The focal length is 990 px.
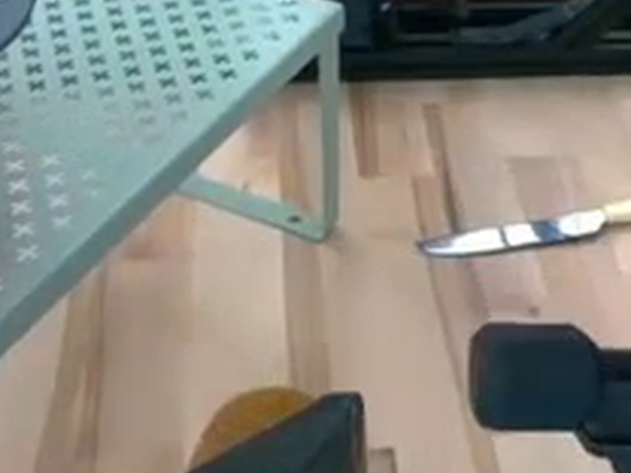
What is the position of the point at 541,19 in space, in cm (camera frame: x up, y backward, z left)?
(14.1, -62.5, -14.6)

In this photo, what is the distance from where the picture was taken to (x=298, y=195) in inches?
21.75

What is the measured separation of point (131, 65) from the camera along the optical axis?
404 millimetres

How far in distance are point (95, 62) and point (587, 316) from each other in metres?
0.25

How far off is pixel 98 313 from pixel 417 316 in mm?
149

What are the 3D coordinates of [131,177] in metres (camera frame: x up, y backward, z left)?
(0.020, -0.356, 0.059)

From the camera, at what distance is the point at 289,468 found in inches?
3.43

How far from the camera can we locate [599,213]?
20.71 inches

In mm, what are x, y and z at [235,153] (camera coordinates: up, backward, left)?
(47, -580, 41)

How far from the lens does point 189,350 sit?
1.565ft

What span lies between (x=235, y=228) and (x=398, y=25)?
0.652ft

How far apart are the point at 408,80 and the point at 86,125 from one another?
296 millimetres

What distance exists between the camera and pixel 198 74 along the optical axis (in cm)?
39.9

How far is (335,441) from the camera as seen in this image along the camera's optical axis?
0.10m

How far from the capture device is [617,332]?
1.539ft

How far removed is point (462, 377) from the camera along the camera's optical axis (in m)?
0.45

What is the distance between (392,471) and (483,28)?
1.094 feet

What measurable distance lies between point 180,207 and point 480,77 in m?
0.21
